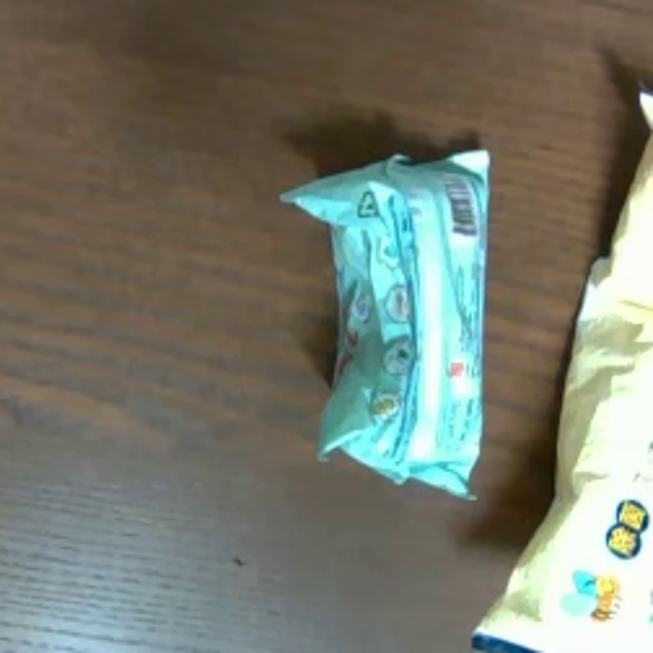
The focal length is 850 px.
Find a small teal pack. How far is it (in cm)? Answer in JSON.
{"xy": [402, 208], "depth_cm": 27.9}
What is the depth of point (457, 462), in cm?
30.0
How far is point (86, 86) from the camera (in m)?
0.32
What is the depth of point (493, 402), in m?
0.32
